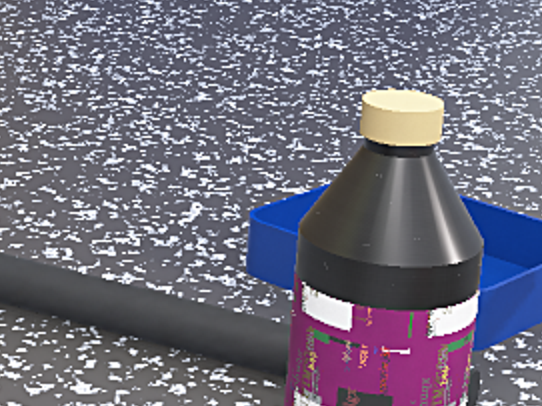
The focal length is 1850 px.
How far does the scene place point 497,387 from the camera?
882 millimetres

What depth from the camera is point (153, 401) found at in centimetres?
83.6

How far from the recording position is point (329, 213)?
697 mm

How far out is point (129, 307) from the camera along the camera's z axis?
2.904 feet

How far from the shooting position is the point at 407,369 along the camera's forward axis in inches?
27.36
